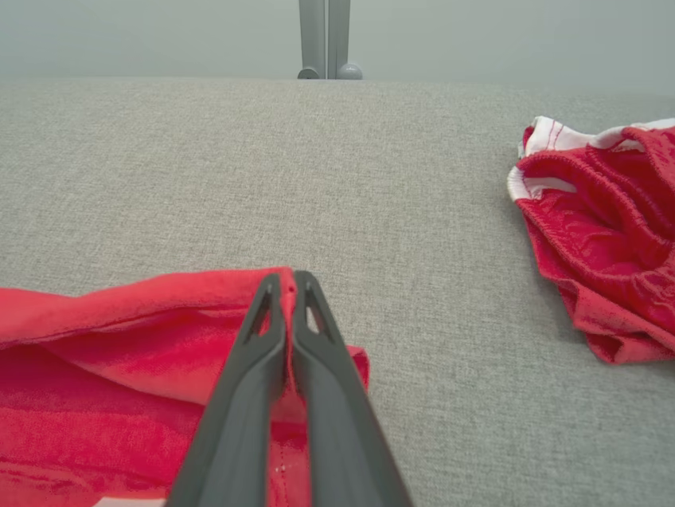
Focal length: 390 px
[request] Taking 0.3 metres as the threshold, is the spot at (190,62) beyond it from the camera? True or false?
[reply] True
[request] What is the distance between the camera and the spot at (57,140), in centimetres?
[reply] About 29.0 centimetres
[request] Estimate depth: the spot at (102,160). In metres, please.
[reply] About 0.273 metres
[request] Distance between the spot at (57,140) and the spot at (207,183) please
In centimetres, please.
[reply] About 15.2 centimetres
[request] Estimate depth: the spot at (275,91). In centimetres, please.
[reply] About 35.5 centimetres
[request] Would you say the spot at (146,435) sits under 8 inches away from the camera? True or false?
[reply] True
